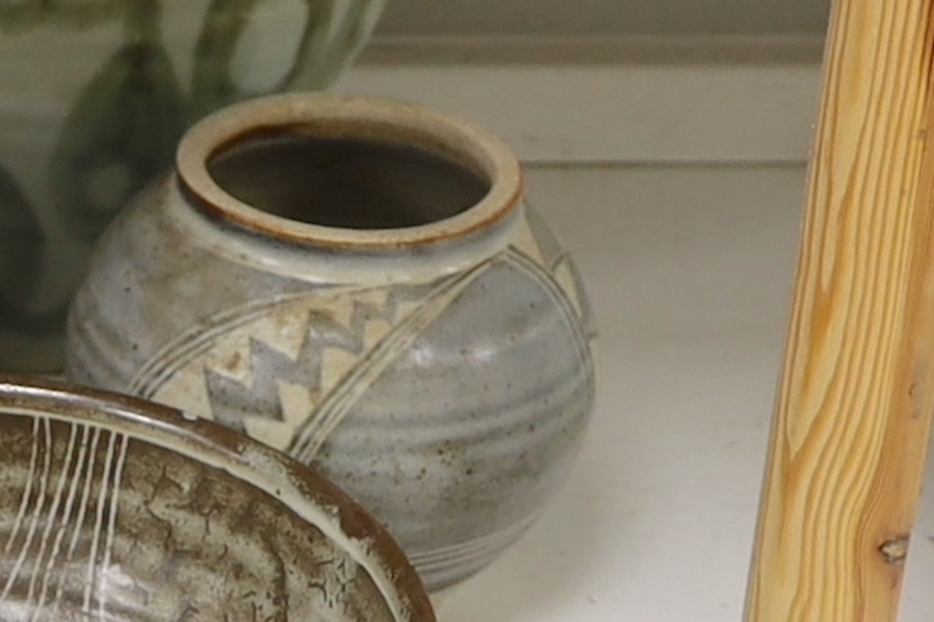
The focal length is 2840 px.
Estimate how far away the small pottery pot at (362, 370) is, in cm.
113.2
